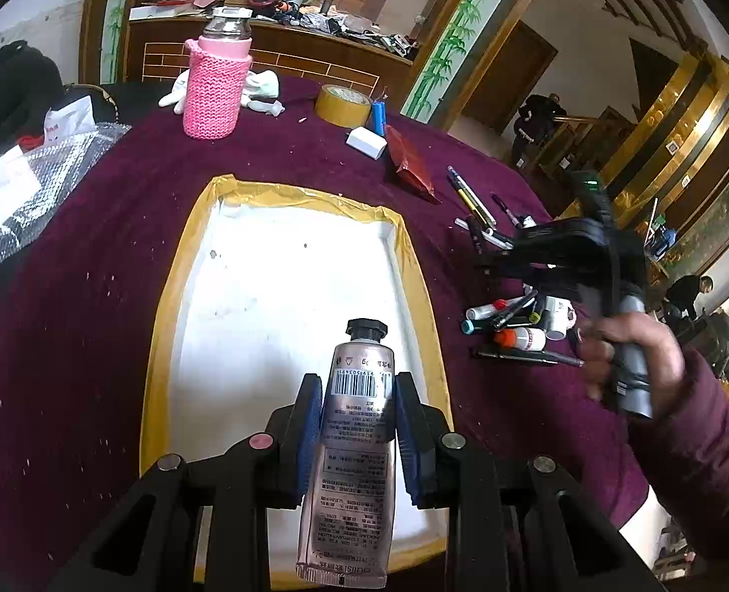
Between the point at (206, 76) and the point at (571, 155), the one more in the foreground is the point at (206, 76).
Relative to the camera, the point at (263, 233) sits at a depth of 263 mm.
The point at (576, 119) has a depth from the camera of 2247 mm.
